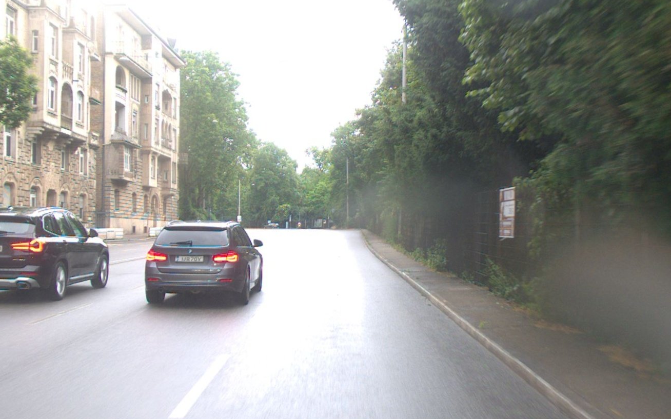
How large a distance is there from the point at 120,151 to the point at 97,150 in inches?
162

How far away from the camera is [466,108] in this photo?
1862 centimetres

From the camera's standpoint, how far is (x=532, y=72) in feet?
28.1

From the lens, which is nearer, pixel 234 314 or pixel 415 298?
pixel 234 314

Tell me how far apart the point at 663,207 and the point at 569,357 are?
2593 mm

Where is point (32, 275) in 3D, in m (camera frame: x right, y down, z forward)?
(-5.06, 1.05, 13.95)

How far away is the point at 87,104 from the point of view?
60755 millimetres

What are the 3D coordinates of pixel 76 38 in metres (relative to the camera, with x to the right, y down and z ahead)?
(-17.97, -11.36, 58.22)

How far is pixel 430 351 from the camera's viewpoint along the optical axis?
31.7ft

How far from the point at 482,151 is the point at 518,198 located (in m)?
3.44

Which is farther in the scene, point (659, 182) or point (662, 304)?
point (662, 304)

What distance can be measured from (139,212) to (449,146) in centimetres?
6350

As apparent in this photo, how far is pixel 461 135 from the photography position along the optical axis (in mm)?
18471

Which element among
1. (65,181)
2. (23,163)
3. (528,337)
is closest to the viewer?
(528,337)

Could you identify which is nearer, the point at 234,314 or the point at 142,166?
the point at 234,314

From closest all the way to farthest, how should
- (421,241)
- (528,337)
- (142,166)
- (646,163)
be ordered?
(646,163)
(528,337)
(421,241)
(142,166)

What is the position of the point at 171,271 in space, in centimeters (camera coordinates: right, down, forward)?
(-264, 96, 1342)

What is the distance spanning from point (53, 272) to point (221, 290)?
3.48m

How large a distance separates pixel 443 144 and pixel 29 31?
135 ft

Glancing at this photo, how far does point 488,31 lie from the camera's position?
1043 centimetres

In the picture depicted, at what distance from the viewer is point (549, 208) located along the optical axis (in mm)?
12242

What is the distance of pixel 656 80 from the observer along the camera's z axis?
206 inches

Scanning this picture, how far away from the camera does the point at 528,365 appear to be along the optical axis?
8.14 metres
